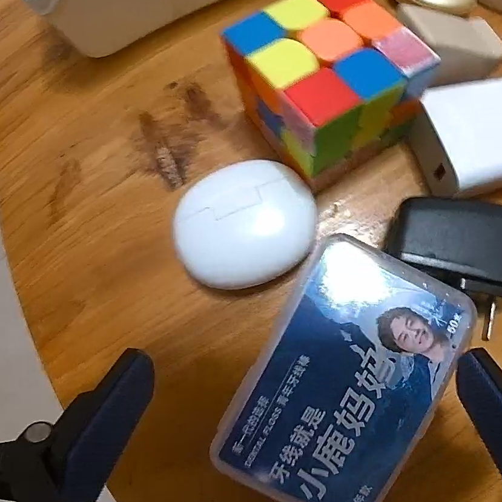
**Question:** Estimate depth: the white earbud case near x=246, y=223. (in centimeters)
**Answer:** 12.9 cm

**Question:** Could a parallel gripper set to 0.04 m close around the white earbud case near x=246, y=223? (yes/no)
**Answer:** no

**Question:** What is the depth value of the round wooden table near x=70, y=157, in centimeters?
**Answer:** 16.0 cm

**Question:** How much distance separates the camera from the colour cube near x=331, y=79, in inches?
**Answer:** 4.0 in

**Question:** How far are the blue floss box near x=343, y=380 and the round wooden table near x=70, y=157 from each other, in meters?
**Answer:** 0.165 m

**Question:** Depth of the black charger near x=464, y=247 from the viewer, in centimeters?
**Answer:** 12.2 cm

